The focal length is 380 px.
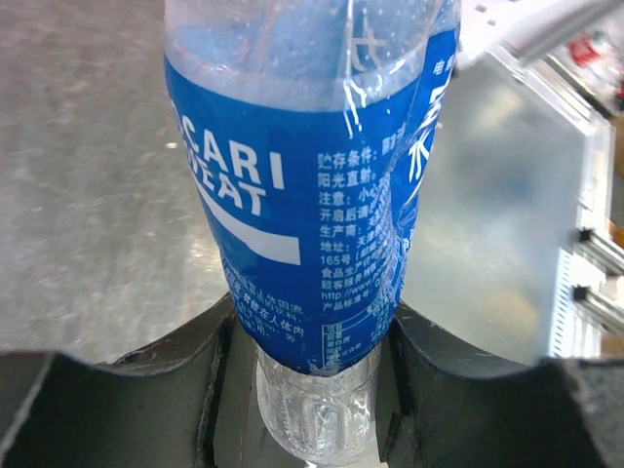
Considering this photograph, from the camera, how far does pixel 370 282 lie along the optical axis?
0.228 ft

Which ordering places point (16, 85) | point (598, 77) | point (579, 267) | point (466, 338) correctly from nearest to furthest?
point (16, 85) → point (466, 338) → point (579, 267) → point (598, 77)

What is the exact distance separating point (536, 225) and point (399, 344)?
0.653 meters

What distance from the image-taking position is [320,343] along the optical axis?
0.079 m

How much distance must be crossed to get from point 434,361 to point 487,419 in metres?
0.021

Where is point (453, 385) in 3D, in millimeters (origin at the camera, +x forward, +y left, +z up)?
(60, -22, -24)

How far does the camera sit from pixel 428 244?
1.734ft

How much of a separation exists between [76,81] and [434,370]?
439 mm

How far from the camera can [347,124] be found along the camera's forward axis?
0.049m

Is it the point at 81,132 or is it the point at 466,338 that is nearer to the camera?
the point at 81,132

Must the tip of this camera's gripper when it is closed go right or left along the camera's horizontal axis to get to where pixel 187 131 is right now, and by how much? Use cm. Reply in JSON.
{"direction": "left", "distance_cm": 1.8}

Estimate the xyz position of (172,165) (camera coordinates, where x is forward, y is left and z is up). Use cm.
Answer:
(39.9, 15.3, 7.3)

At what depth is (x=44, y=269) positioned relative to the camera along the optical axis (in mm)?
332

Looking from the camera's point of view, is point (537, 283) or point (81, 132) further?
point (537, 283)

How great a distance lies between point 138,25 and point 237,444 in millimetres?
456

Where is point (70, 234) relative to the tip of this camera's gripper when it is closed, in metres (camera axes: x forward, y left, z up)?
(0.197, 0.224, 0.020)

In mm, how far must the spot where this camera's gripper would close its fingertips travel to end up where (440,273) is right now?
416

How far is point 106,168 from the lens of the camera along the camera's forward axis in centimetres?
37.1

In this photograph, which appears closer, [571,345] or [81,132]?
[81,132]

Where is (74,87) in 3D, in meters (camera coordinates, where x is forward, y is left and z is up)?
(0.373, 0.240, 0.146)

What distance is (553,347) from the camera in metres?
0.598

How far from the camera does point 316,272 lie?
64 mm

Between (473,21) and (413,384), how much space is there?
1.362ft

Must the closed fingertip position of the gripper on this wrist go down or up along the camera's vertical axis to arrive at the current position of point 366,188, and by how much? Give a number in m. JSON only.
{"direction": "up", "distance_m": 0.026}

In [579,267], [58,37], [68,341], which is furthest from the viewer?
[579,267]

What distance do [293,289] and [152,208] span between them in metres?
0.355

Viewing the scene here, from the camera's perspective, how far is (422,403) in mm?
76
